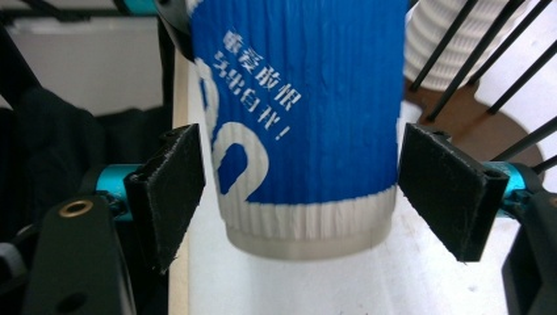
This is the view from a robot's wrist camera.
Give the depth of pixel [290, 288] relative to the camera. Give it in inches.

around 7.5 inches

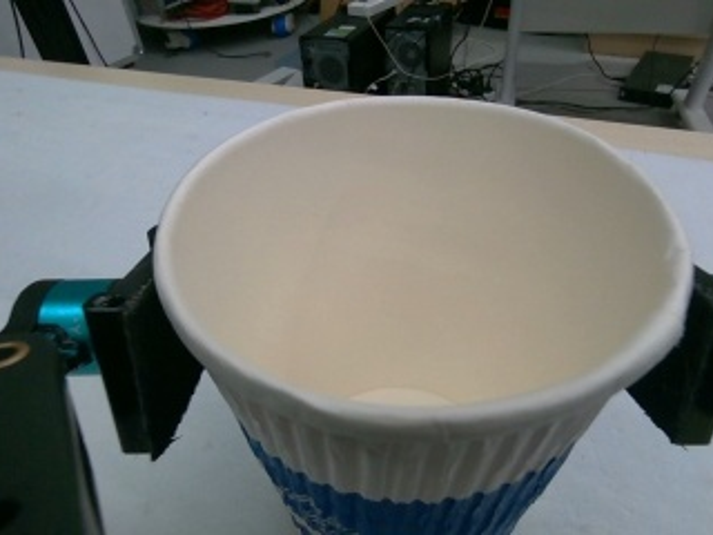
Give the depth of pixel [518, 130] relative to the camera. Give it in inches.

around 3.7 inches

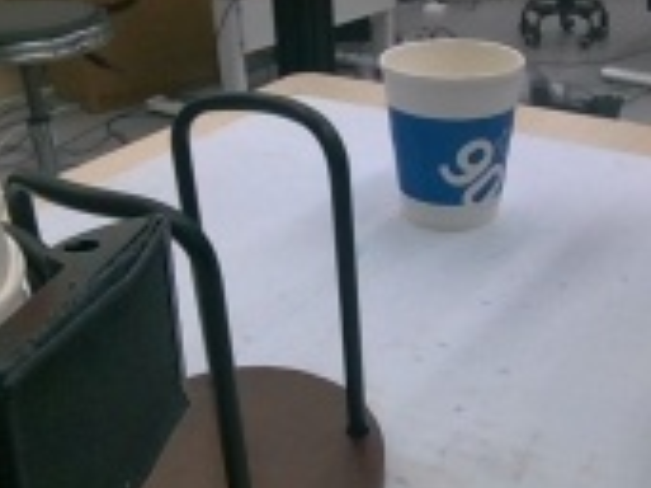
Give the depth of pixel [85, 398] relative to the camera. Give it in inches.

around 3.1 inches

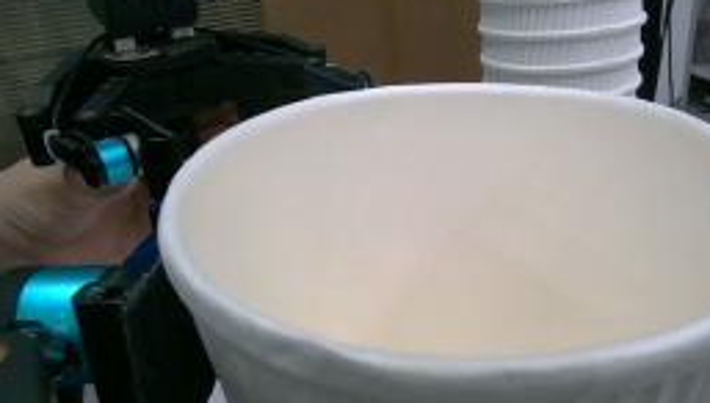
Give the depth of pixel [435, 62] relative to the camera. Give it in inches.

around 76.7 inches

